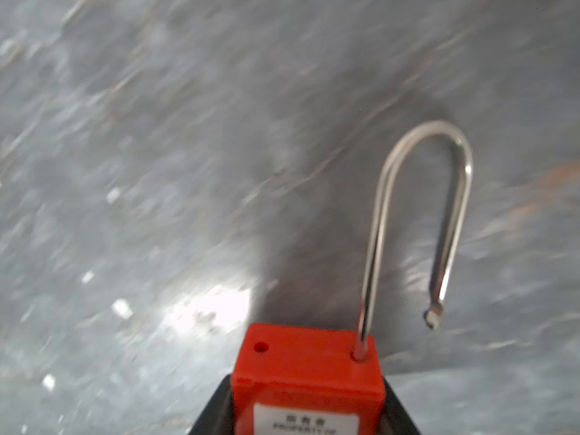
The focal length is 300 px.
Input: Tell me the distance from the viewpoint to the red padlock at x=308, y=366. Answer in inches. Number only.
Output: 3.1
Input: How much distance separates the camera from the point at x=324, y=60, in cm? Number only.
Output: 7.4
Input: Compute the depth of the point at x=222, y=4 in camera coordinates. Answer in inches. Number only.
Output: 2.9
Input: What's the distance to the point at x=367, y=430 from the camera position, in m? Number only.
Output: 0.076
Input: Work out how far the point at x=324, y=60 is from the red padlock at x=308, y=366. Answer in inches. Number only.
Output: 2.9
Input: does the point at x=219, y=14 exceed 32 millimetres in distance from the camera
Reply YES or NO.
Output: YES
